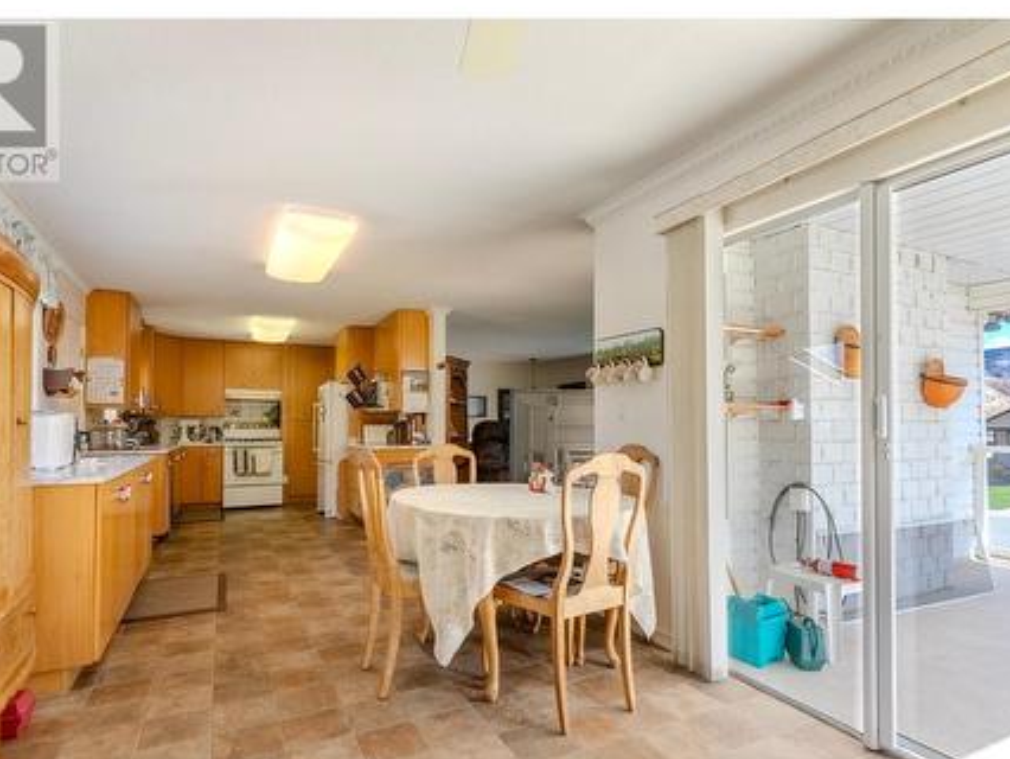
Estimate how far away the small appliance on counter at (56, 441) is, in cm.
280.0
